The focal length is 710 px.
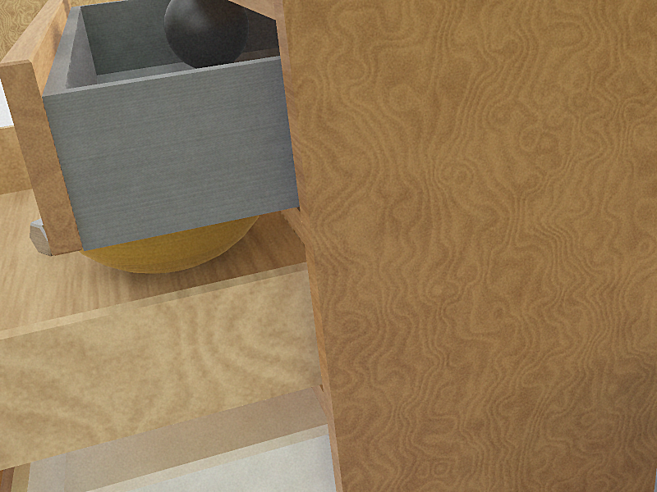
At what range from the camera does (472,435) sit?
363 mm

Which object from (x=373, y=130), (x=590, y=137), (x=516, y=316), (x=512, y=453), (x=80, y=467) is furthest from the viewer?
(x=80, y=467)

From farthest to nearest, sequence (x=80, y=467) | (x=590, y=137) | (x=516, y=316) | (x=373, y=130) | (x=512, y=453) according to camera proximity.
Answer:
1. (x=80, y=467)
2. (x=512, y=453)
3. (x=516, y=316)
4. (x=590, y=137)
5. (x=373, y=130)

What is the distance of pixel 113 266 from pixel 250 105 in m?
0.211

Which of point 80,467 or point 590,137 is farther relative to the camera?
point 80,467

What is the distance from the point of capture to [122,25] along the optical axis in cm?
65.1

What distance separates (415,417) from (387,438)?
0.055 feet

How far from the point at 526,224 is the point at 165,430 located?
28.8 centimetres

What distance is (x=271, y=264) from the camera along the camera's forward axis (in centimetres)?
47.7

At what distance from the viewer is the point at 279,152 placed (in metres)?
0.302

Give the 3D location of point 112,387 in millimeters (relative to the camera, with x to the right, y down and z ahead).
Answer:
(-97, 64, 321)

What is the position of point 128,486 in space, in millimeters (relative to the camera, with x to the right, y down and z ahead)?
(-97, 117, 347)

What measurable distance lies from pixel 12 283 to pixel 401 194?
0.319 meters

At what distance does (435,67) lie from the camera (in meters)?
0.281

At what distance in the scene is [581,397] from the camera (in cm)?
37.6

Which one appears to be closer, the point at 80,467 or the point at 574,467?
the point at 574,467

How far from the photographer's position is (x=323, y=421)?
1.551ft

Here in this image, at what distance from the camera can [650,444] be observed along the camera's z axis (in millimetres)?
407

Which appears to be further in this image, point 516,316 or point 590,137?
point 516,316

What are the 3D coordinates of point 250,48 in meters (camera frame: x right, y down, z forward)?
(-0.075, -0.192, 0.692)

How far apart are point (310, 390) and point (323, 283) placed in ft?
0.719

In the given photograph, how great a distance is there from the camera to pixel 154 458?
0.456 m

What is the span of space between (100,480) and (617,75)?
0.371 m
